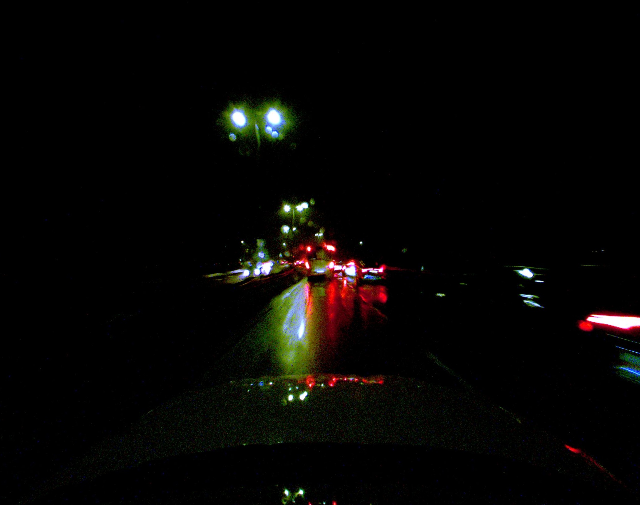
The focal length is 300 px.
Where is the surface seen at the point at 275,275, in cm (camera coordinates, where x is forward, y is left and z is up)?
(2066, 311, -157)

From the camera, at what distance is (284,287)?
1917cm

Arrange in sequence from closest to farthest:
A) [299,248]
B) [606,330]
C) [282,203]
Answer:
[606,330]
[282,203]
[299,248]

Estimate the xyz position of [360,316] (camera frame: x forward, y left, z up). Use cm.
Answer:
(862, -118, -183)

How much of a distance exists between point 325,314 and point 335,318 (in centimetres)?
68

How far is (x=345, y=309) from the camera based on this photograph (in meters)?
9.85

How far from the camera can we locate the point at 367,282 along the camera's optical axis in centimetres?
2075

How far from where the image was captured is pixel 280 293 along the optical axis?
585 inches

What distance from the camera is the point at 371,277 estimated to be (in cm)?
2075

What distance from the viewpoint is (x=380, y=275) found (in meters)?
20.9

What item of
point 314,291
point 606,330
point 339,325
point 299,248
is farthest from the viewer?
point 299,248

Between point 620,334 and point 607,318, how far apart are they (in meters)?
0.17

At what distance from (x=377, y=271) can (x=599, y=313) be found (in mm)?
17782

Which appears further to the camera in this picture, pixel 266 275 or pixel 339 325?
pixel 266 275

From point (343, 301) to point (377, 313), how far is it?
3.12m

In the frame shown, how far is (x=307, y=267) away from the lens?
27162mm

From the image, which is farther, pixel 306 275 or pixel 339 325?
pixel 306 275

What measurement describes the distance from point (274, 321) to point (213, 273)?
3518cm

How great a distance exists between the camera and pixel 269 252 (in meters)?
17.8

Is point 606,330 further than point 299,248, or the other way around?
point 299,248

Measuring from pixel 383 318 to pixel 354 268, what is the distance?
25863 mm

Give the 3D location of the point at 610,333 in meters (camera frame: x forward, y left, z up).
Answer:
(2.99, -2.95, -0.81)

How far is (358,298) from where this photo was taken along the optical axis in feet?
41.9
